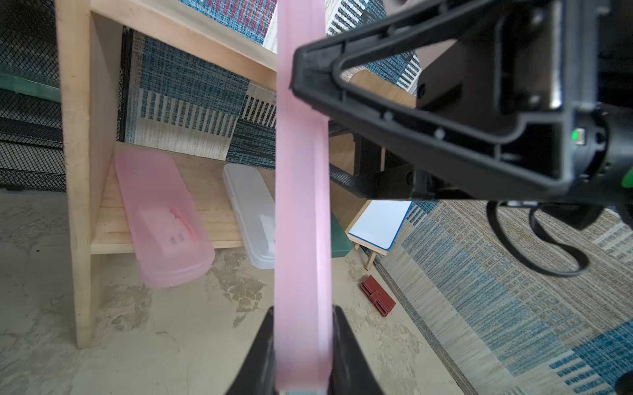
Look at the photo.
In this picture, how far from the camera is pixel column 357, row 263 in m?
Answer:
0.767
Would you say pixel column 536, row 362 is behind the frosted white case at column 250, row 212, depth-wise, from the camera's view? Write 1 for yes and 0 for no.
Answer:
1
How much distance separates the camera from pixel column 539, row 301 in m?
Answer:
0.532
